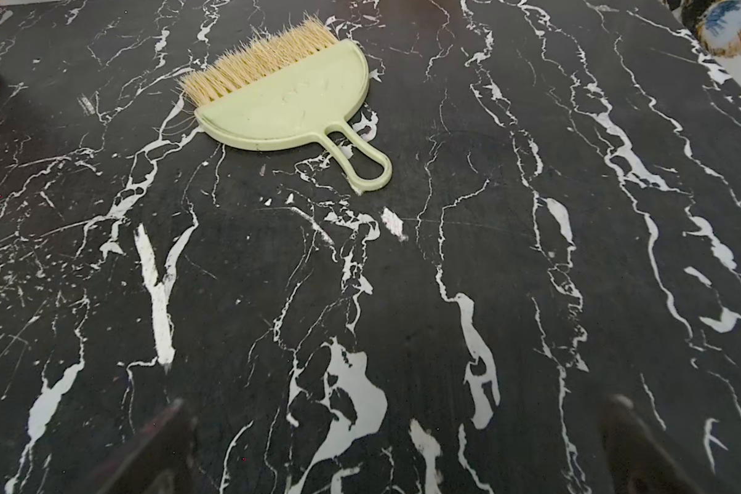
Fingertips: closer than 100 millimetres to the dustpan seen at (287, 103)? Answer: No
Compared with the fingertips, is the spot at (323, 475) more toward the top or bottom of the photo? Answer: Bottom
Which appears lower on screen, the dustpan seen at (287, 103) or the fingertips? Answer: The fingertips
